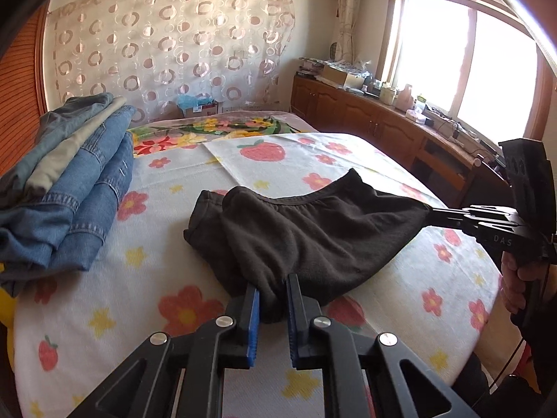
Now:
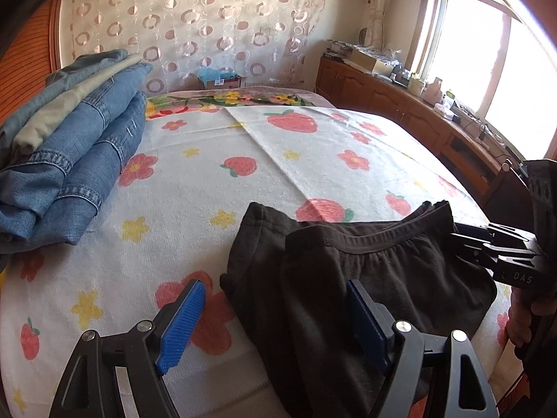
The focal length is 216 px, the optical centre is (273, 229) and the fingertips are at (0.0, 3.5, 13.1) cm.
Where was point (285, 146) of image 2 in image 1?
[256, 176]
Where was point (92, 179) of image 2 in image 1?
[97, 216]
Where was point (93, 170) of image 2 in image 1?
[96, 208]
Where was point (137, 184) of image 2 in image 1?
[134, 219]
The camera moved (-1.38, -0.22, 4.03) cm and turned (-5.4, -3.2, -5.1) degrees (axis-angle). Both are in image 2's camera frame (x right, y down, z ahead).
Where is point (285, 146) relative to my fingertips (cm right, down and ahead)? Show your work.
Match in image 1: (256, 176)
Lens distortion: too large to triangulate
Depth by eye ≈ 24.2 cm
Right of the camera ≈ 1.5 cm
Down from the camera ≈ -9.8 cm
Offset = (right, down, depth) - fingertips = (1.5, -9.8, 24.2) - (0.0, 3.5, 13.1) = (1.5, -13.3, 11.1) cm
If I closed now, would that point be between the fingertips? no
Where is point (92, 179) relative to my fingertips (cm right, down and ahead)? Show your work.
Match in image 1: (97, 216)
Lens distortion: large, but it mostly cancels out here
Corrected for the turn = (97, 216) rotated by (5.4, 3.2, 5.1) degrees = (117, 182)
Parallax in x = 117 - 92 = 25 px
Pixels from centre = 117 - 273 = -156 px
Depth = (focal length * move right - pixels from centre * move ahead) / parallax = (216 * (-1.38) - (-156) * 4.03) / 25 = (-298.08 - (-628.68)) / 25 = 330.6 / 25 = 13.2 cm
Right of the camera ≈ -15.3 cm
Down from the camera ≈ -4.2 cm
Offset = (right, down, depth) - fingertips = (-15.3, -4.2, 13.2) - (0.0, 3.5, 13.1) = (-15.3, -7.7, 0.1) cm
If I closed now, would that point be between the fingertips? no
